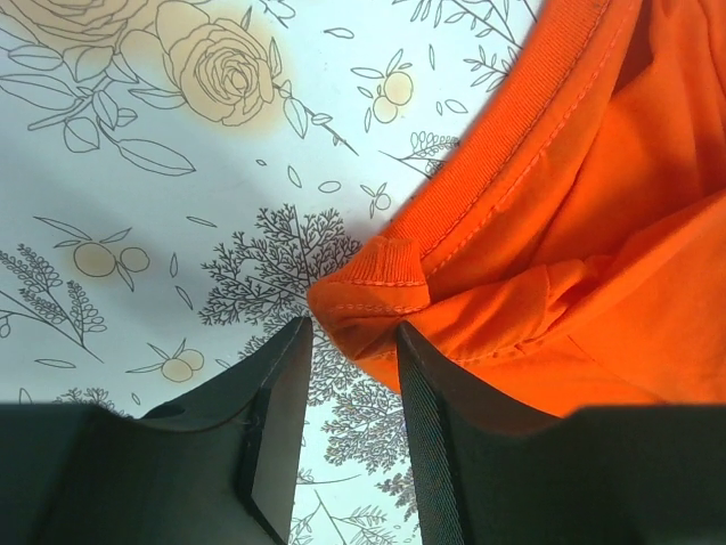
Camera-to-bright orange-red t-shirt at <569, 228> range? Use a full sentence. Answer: In this image, the depth of the bright orange-red t-shirt at <569, 228> is roughly 17.6 centimeters.
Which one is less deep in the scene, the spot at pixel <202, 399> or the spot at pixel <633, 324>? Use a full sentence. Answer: Of the spot at pixel <633, 324> and the spot at pixel <202, 399>, the one nearer the lens is the spot at pixel <202, 399>.
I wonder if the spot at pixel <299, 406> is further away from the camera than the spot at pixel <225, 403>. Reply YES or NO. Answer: YES
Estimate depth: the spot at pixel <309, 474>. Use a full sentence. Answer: Seen from the camera, the spot at pixel <309, 474> lies at a depth of 20.0 centimeters.
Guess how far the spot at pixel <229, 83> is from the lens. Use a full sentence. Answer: The spot at pixel <229, 83> lies at roughly 12.4 centimeters from the camera.
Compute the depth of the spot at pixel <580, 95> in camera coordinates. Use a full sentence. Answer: The spot at pixel <580, 95> lies at roughly 15.4 centimeters from the camera.
